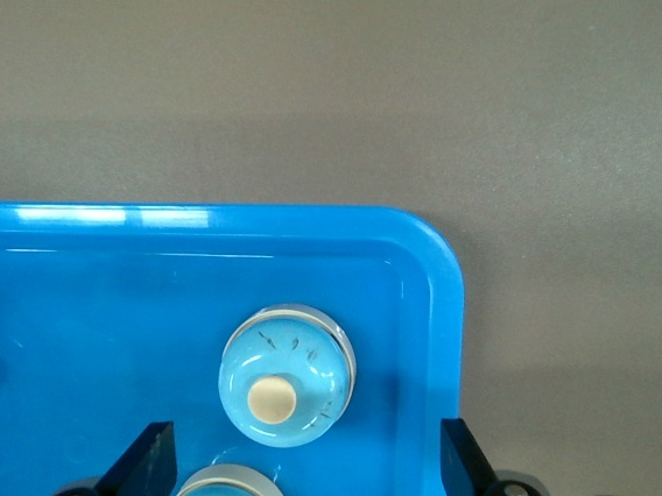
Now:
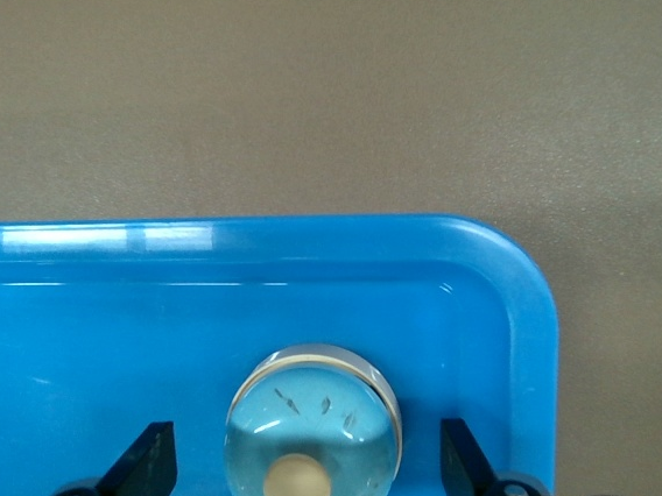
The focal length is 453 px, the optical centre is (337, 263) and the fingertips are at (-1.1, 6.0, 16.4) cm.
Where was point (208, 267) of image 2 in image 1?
[210, 241]
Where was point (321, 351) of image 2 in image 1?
[296, 308]
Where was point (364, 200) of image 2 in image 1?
[332, 195]
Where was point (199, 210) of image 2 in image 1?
[205, 197]
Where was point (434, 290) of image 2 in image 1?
[381, 265]
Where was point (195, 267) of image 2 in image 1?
[200, 241]
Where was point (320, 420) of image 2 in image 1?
[291, 353]
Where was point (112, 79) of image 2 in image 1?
[139, 93]
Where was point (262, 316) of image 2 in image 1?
[253, 281]
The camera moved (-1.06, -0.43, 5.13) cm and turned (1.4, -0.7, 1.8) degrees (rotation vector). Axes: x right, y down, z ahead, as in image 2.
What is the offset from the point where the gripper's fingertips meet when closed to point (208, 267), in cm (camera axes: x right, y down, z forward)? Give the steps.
In image 1: (210, 241)
Lens distortion: small
Without the rotation = (210, 241) rotated by (-1.4, 0.7, -1.8) degrees = (216, 256)
Shift in y = 256 − 267 = -11 px
Pixels from centre = 256 − 263 = -7 px
Depth = (focal length × move down − pixels from centre × move ahead) ÷ shift = (453 × (-0.43) − (-7) × 5.13) ÷ (-11) = (-194.79 − (-35.91)) ÷ (-11) = -158.88 ÷ (-11) = 14.4 cm
Right of the camera = (x − centre x) × depth ÷ focal length = (208 − 337) × 14.4 ÷ 453 = -4.1 cm
Down from the camera = (y − centre y) × depth ÷ focal length = (267 − 263) × 14.4 ÷ 453 = 0.1 cm
From the fingertips = (right, down, depth) − fingertips = (-4.1, 0.1, 14.4) − (-1.1, 6.0, 16.4) = (-3.0, -5.9, -2.0) cm
Between the fingers? no
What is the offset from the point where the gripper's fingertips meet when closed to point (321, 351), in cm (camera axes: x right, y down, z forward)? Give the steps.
In image 1: (296, 308)
Lens distortion: small
Without the rotation = (296, 308) rotated by (-1.4, 0.7, -1.8) degrees = (303, 320)
Shift in y = 320 − 351 = -31 px
Pixels from centre = 320 − 263 = 57 px
Depth = (focal length × move down − pixels from centre × move ahead) ÷ shift = (453 × (-0.43) − 57 × 5.13) ÷ (-31) = (-194.79 − 292.41) ÷ (-31) = -487.2 ÷ (-31) = 15.7 cm
Right of the camera = (x − centre x) × depth ÷ focal length = (321 − 337) × 15.7 ÷ 453 = -0.6 cm
Down from the camera = (y − centre y) × depth ÷ focal length = (351 − 263) × 15.7 ÷ 453 = 3.0 cm
From the fingertips = (right, down, depth) − fingertips = (-0.6, 3.0, 15.7) − (-1.1, 6.0, 16.4) = (0.5, -3.0, -0.7) cm
Between the fingers? no
